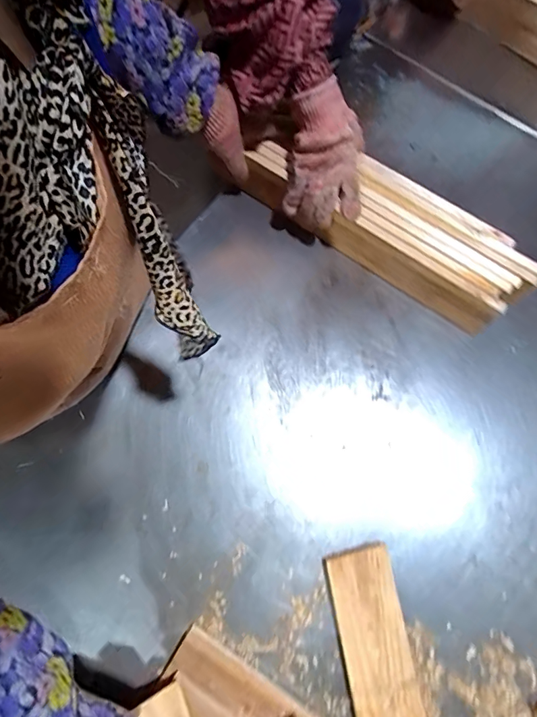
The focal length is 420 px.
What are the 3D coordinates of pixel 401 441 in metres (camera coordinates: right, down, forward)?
(0.185, 0.116, 0.582)

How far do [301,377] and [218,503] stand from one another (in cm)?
20.7

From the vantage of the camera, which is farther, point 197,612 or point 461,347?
point 461,347

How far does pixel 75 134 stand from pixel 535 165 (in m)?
0.742

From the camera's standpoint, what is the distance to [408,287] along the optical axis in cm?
61.2

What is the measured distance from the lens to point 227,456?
1.883ft

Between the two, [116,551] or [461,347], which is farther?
[461,347]

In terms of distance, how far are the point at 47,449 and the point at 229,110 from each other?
52.0 cm

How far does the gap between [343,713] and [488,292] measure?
1.793 feet

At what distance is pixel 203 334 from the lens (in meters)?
0.338

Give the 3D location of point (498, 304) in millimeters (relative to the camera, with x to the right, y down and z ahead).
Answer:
(299, -70, 542)

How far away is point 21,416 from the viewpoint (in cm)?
27.1

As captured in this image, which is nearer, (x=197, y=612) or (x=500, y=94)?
(x=197, y=612)

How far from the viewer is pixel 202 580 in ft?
1.751

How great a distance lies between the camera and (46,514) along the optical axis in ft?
1.785

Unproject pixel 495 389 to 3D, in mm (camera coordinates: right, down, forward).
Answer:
(329, 45, 605)

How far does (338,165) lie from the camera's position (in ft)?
1.836

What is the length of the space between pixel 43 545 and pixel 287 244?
1.766ft

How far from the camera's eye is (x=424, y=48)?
0.830 metres

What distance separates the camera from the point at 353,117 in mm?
559

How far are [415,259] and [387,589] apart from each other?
422 mm
